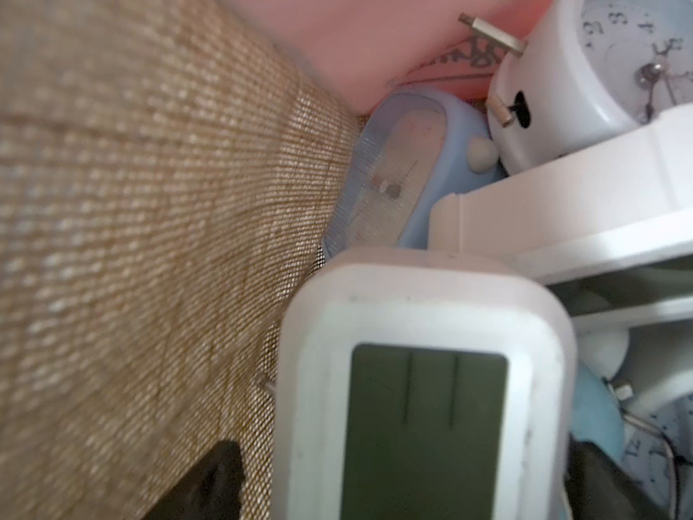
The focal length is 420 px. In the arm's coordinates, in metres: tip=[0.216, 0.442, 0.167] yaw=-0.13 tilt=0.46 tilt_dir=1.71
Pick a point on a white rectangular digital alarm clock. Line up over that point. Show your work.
White rectangular digital alarm clock: at (427, 423)
Going straight down, the gripper lands at: (405, 470)
Gap right in the picture ≈ 0.007 m
Gap up in the picture ≈ 0.019 m
Picture right, in the arm's axes = (cos(yaw), sin(yaw)) = (cos(-0.13), sin(-0.13)) = (0.992, -0.130)
Picture up, in the arm's axes = (-sin(yaw), cos(yaw)) = (0.130, 0.992)
Move = gap right × picture right + gap up × picture up = 0.007 × (0.992, -0.130) + 0.019 × (0.130, 0.992) = (0.009, 0.018) m
New position = tip + move = (0.216, 0.442) + (0.009, 0.018) = (0.225, 0.460) m
Distance to move = √(0.009² + 0.018²) = 0.02012 m
Lined up before the move (within 0.02 m)? 0.02012 ≥ 0.02, so no
